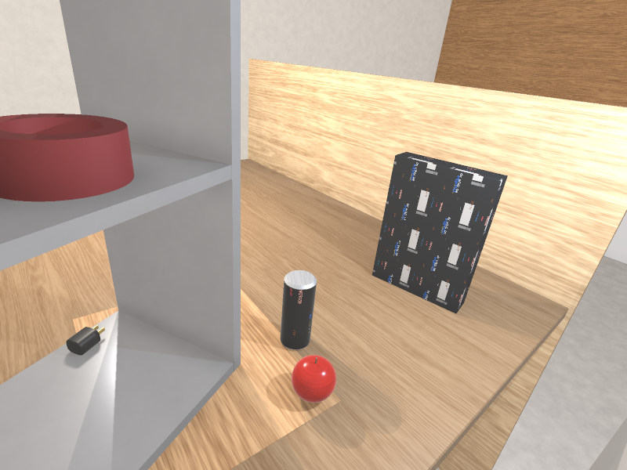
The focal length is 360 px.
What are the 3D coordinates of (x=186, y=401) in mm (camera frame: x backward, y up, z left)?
(-489, -228, 174)

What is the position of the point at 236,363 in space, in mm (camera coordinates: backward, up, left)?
(-563, -203, 122)

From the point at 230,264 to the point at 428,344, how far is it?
405mm

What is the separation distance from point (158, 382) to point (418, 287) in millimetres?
538

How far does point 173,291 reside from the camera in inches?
21.71

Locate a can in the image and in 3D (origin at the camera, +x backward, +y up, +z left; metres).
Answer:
[297,309], at (-0.572, -0.118, 0.026)

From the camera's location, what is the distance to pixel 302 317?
1.908ft

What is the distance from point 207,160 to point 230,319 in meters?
0.232

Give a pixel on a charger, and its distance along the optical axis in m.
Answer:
(84,340), 0.539 m

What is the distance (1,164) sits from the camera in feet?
0.870

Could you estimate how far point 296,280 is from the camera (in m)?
0.569

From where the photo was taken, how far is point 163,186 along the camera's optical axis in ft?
1.092

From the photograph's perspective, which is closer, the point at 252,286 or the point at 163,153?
the point at 163,153

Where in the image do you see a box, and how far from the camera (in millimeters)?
(436, 227), 719 millimeters

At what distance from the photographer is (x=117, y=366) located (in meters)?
0.531

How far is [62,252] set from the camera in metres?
0.822

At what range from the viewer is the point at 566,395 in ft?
5.117

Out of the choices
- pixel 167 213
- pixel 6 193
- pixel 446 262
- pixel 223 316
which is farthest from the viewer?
pixel 446 262

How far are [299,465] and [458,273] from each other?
18.28 inches

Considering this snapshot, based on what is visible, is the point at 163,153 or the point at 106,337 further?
the point at 106,337
